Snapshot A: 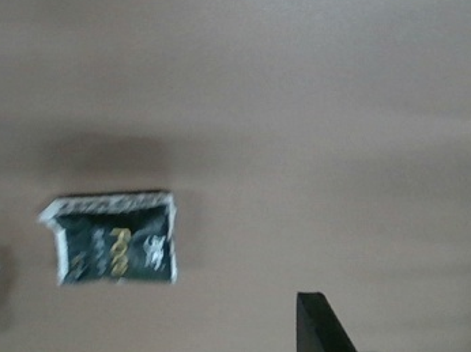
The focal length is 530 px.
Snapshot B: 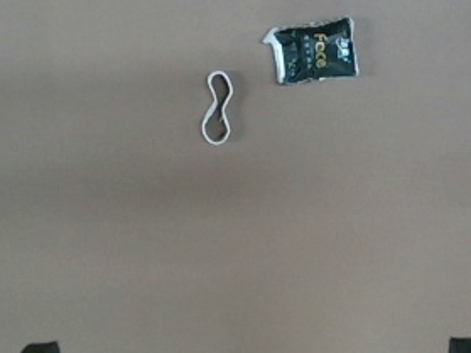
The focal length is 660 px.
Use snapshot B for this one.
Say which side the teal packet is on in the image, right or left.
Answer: right
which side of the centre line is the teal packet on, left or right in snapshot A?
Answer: left
